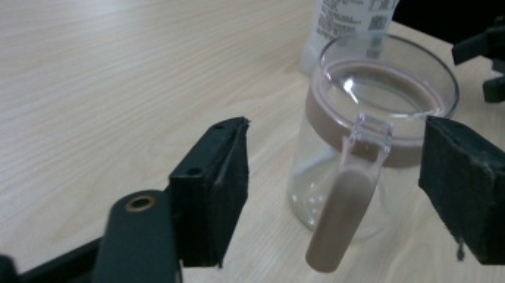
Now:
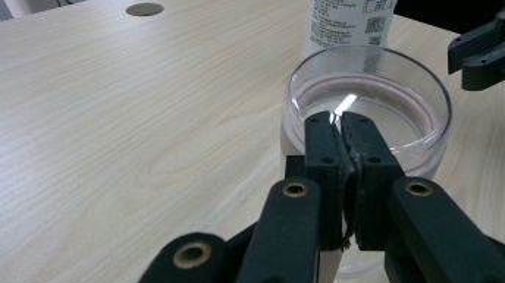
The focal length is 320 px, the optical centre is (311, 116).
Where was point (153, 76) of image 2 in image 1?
[159, 56]
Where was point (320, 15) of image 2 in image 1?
[329, 9]
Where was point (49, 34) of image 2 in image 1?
[47, 7]
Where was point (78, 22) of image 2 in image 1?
out of view
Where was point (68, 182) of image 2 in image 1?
[82, 148]
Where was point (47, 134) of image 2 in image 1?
[56, 102]
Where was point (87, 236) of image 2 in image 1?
[106, 198]
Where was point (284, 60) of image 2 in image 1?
[285, 52]
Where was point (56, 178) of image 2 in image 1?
[70, 143]
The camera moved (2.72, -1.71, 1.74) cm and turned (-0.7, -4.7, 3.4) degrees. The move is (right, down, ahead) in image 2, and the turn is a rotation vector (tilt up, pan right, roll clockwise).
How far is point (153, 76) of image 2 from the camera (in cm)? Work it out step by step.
Same point in image 1: (159, 56)
Lens distortion: small
Without the rotation = (159, 56) rotated by (0.7, 4.7, -3.4) degrees = (186, 62)
Parallax in x = 186 - 153 = 33 px
Pixels from centre = 186 - 311 = -125 px
Depth = (focal length × move right - pixels from centre × move ahead) / parallax = (320 × 2.72 - (-125) × 1.74) / 33 = (870.4 - (-217.5)) / 33 = 1087.9 / 33 = 33.0 cm
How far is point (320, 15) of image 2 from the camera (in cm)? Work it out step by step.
Same point in image 1: (329, 9)
Lens distortion: small
Without the rotation = (329, 9) rotated by (0.7, 4.7, -3.4) degrees = (349, 2)
Parallax in x = 349 - 320 = 29 px
Pixels from centre = 349 - 311 = 38 px
Depth = (focal length × move right - pixels from centre × move ahead) / parallax = (320 × 2.72 - 38 × 1.74) / 29 = (870.4 - 66.12) / 29 = 804.28 / 29 = 27.7 cm
